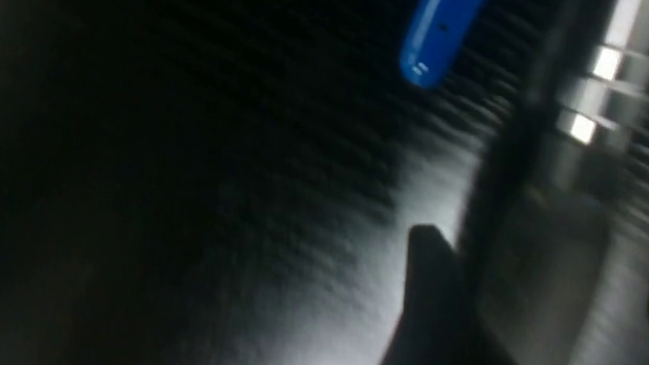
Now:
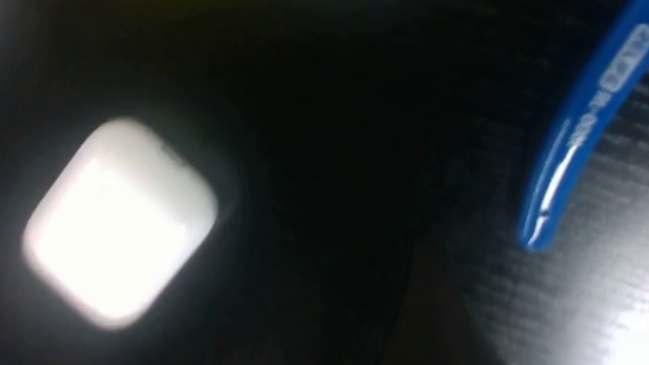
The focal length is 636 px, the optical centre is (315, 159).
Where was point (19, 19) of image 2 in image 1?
out of view
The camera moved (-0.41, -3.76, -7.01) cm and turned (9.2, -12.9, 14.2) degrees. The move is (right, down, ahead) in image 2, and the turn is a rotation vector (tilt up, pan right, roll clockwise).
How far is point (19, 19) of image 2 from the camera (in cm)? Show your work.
Same point in image 1: out of view, so can't triangulate
Estimated depth ≈ 19.4 cm
